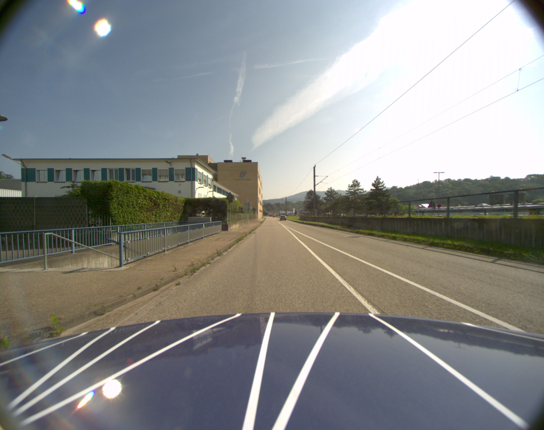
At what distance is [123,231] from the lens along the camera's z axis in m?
10.4

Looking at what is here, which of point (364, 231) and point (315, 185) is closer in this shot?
point (364, 231)

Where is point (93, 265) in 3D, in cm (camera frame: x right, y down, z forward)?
(-765, 206, 814)

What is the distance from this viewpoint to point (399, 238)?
10.4 m

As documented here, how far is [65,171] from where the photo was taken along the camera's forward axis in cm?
2283

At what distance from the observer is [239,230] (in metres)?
20.9

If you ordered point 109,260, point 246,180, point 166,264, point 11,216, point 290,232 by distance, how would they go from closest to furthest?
point 166,264
point 109,260
point 11,216
point 290,232
point 246,180

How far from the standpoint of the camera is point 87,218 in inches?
381

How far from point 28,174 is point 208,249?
30.2 meters

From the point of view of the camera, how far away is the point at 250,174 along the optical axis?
6101 cm

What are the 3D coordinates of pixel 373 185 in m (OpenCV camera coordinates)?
(24.33, -7.62, 46.37)

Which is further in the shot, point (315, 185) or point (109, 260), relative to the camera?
point (315, 185)

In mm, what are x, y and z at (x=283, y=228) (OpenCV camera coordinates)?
(1230, 1373, 22972)

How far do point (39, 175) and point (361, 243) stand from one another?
3592 centimetres

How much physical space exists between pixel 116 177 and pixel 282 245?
85.1 ft

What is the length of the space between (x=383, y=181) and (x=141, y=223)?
4954 centimetres

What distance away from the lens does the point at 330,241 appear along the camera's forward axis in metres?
11.5

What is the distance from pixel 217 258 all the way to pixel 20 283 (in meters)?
4.91

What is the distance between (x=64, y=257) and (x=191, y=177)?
16.6m

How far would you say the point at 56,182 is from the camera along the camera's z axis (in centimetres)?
2299

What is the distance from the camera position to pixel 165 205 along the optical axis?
577 inches

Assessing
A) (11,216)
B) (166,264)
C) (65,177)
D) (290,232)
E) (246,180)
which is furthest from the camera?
(246,180)

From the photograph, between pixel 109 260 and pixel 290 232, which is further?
pixel 290 232
